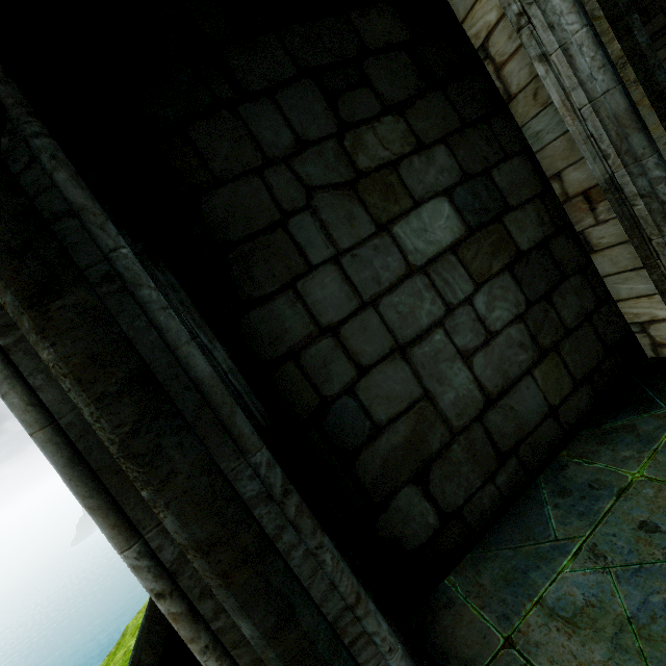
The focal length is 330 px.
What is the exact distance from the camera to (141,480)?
1.11 meters

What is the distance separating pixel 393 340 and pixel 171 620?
1.70m

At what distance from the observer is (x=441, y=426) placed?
2.24 metres

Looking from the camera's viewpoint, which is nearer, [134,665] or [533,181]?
[134,665]

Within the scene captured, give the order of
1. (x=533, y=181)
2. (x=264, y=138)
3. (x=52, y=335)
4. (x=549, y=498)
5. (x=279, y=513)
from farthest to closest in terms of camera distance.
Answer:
(x=533, y=181), (x=549, y=498), (x=264, y=138), (x=279, y=513), (x=52, y=335)

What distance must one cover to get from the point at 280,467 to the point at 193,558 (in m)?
0.43

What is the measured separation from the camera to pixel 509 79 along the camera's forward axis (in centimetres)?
257

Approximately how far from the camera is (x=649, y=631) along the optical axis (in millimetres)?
1397

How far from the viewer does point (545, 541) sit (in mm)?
1978

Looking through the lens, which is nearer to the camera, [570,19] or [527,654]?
[527,654]

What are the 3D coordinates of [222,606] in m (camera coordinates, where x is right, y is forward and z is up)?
(-0.41, 1.23, -1.01)

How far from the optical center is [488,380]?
238 centimetres

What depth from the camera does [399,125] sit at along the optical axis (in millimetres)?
2363

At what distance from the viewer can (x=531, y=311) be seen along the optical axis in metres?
2.55

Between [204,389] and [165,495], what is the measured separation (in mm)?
366

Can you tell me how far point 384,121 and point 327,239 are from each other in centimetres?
100

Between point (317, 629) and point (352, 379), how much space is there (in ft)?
3.89

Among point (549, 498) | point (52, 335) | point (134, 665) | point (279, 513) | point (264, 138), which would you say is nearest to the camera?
point (52, 335)

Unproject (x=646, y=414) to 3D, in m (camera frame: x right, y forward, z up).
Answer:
(2.23, 2.36, -0.58)

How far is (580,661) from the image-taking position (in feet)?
4.72

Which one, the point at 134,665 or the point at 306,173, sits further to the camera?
the point at 306,173

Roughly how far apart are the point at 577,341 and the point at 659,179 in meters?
1.19

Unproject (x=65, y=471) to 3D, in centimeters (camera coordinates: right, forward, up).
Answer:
(-89, 111, -46)
